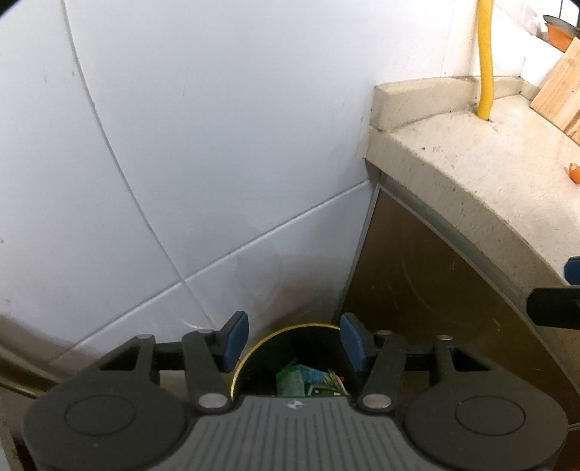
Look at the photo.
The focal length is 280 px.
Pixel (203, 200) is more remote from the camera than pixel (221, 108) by 3.7cm.
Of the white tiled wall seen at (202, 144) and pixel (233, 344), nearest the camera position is pixel (233, 344).
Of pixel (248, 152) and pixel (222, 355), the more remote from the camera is pixel (248, 152).
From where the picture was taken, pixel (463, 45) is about 22.2cm away.
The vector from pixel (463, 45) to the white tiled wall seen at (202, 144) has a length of 31.3cm.
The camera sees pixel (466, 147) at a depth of 21.8cm.
